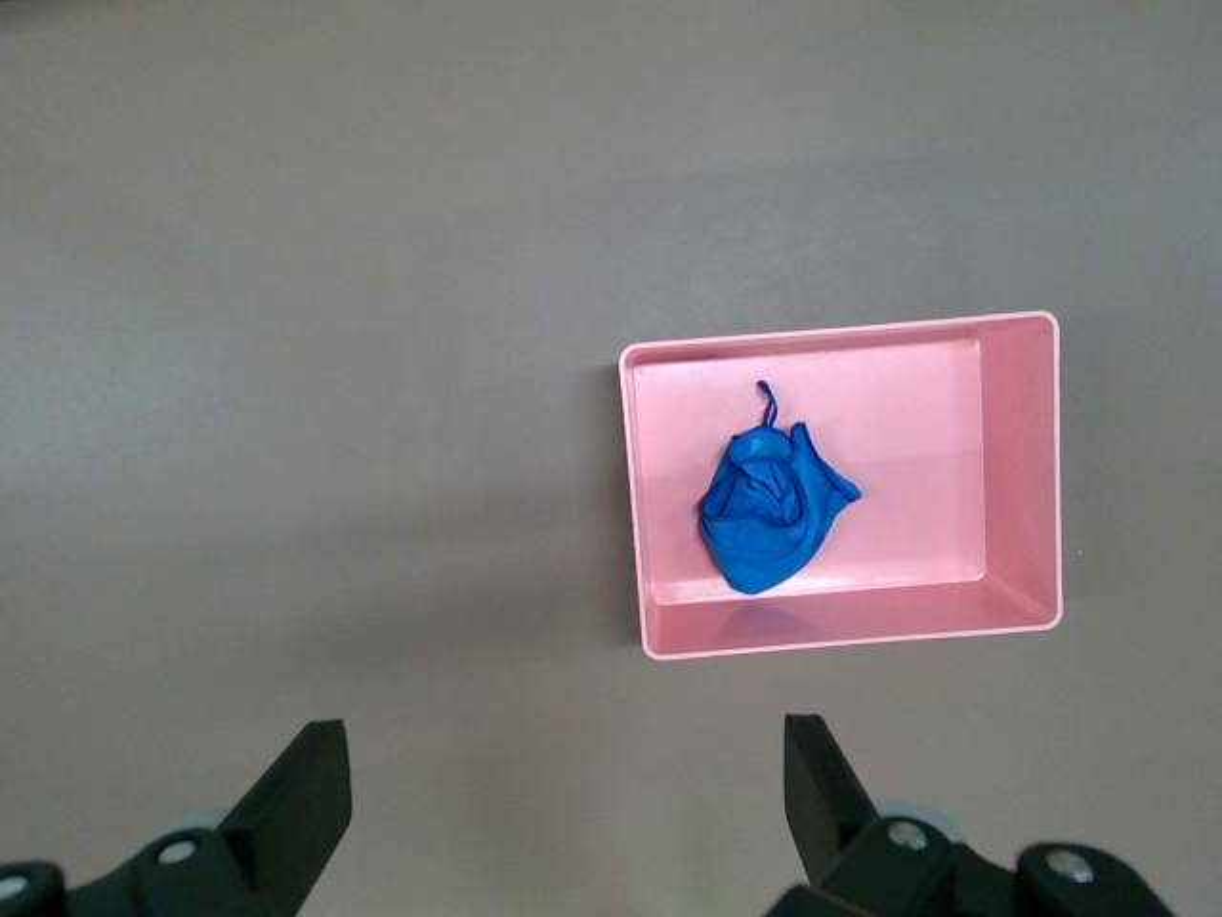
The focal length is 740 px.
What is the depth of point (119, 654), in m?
0.674
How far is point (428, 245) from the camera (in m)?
0.627
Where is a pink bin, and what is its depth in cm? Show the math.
Location: (936, 415)
Edges: (632, 503), (1058, 469)
Apparent span = sqrt((1058 - 632)^2 + (503 - 469)^2) = 427 px
Real span: about 33.3 cm
Depth = focal length * real span / apparent span = 740 * 33.3 / 427 = 57.7 cm
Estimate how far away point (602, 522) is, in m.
0.653
